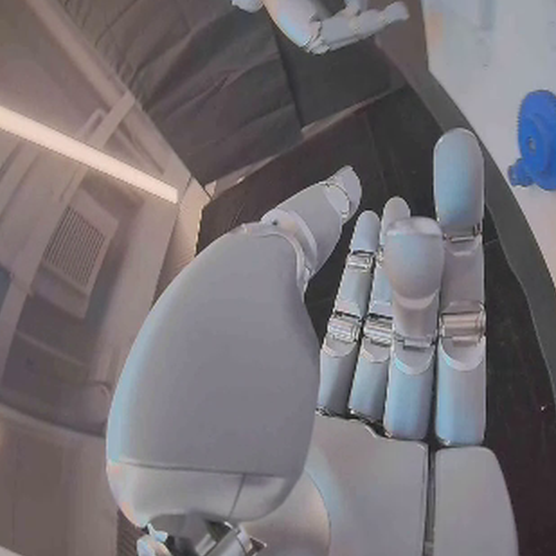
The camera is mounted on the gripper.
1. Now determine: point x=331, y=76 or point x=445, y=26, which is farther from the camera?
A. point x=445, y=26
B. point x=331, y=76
B
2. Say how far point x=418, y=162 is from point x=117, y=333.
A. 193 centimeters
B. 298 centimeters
A
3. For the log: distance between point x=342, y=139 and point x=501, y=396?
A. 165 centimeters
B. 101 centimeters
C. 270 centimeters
B
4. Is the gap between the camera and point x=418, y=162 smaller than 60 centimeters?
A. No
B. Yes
A
